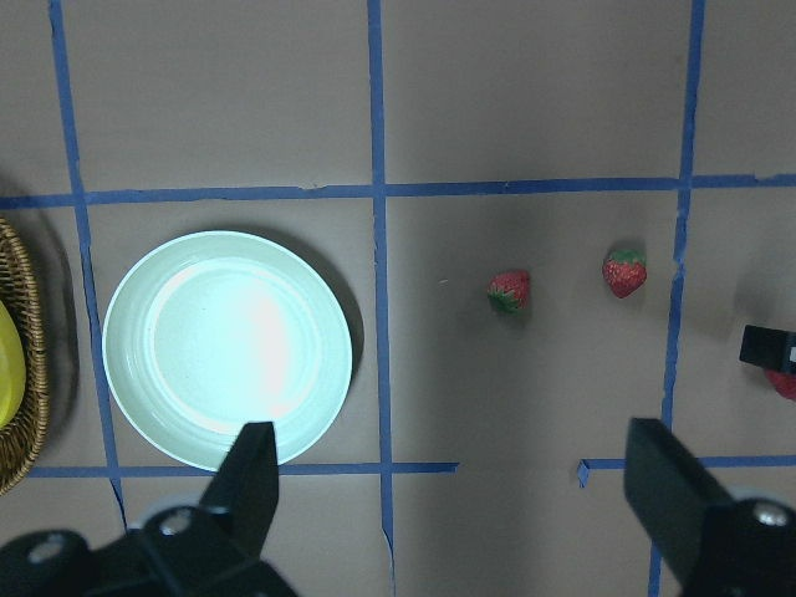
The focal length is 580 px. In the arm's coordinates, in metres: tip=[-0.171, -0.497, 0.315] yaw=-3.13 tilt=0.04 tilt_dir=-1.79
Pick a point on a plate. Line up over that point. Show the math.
Plate: pixel (225, 332)
Where the gripper would land: (428, 278)
Gap right in the image: about -0.164 m
Gap up in the image: about -0.041 m
Image right, in the arm's axes = (cos(yaw), sin(yaw)) = (cos(-3.13), sin(-3.13)) = (-1.000, -0.012)
Image up, in the arm's axes = (-sin(yaw), cos(yaw)) = (0.012, -1.000)
Move = gap right * image right + gap up * image up = -0.164 * (-1.000, -0.012) + (-0.041) * (0.012, -1.000) = (0.164, 0.043) m
New position = tip + move = (-0.171, -0.497) + (0.164, 0.043) = (-0.007, -0.454) m
Distance to move = sqrt(0.164^2 + 0.043^2) = 0.170 m
Already lined up (within 0.02 m)? 0.170 >= 0.02, so no
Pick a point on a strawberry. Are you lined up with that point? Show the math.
Strawberry: pixel (623, 268)
Where the gripper would land: (428, 278)
Gap right in the image: about 0.147 m
Gap up in the image: about 0.009 m
Image right, in the arm's axes = (cos(yaw), sin(yaw)) = (cos(-3.13), sin(-3.13)) = (-1.000, -0.012)
Image up, in the arm's axes = (-sin(yaw), cos(yaw)) = (0.012, -1.000)
Move = gap right * image right + gap up * image up = 0.147 * (-1.000, -0.012) + 0.009 * (0.012, -1.000) = (-0.147, -0.011) m
New position = tip + move = (-0.171, -0.497) + (-0.147, -0.011) = (-0.318, -0.508) m
Distance to move = sqrt((-0.147)^2 + (-0.011)^2) = 0.147 m
Lined up (within 0.02 m)? 0.147 >= 0.02, so no
